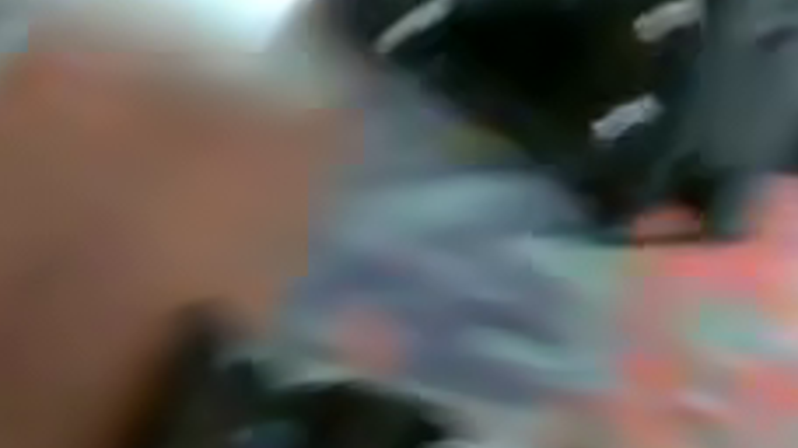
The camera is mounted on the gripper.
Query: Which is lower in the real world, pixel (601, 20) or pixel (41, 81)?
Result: Pixel (41, 81)
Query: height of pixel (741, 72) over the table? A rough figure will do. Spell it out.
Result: Thirty-four centimetres
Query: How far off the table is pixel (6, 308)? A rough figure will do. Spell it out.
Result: Zero centimetres
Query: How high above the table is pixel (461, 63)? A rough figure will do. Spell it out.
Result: Thirty centimetres
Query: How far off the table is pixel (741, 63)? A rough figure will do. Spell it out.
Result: Thirty-four centimetres
